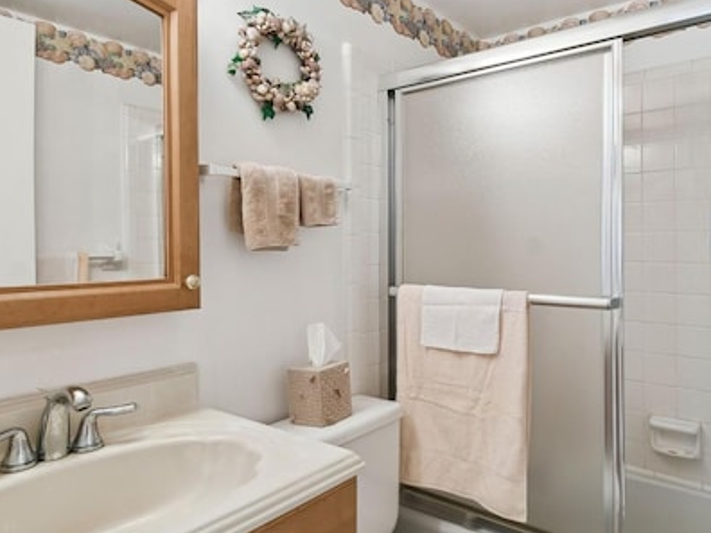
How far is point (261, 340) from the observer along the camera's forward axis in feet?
5.20

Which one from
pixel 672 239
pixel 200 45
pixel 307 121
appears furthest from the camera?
pixel 672 239

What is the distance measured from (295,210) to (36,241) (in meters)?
0.58

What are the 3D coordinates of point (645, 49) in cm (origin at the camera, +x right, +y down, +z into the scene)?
(123, -92, 201)

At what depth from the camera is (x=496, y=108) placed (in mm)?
1643

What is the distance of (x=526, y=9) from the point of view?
2.15 m

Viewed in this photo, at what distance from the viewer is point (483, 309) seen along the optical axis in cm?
160

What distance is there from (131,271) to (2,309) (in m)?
0.25

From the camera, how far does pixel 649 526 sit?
6.60 feet

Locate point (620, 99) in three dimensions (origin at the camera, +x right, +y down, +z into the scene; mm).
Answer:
(732, -462, 1330)

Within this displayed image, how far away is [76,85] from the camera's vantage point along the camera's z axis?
3.88 feet

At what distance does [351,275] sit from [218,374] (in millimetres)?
562

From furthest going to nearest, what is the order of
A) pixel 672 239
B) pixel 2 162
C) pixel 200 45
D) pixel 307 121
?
pixel 672 239, pixel 307 121, pixel 200 45, pixel 2 162

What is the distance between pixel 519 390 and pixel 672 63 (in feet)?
4.99

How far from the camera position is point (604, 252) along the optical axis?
1392mm

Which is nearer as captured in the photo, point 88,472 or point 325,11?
point 88,472

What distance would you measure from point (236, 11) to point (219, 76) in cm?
20

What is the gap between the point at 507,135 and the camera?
1621 millimetres

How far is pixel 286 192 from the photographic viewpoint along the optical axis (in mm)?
1467

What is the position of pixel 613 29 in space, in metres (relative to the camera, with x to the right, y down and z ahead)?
(0.71, -0.66, 1.32)

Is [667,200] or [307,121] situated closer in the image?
[307,121]

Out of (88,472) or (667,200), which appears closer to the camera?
(88,472)

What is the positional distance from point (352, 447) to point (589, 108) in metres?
1.18
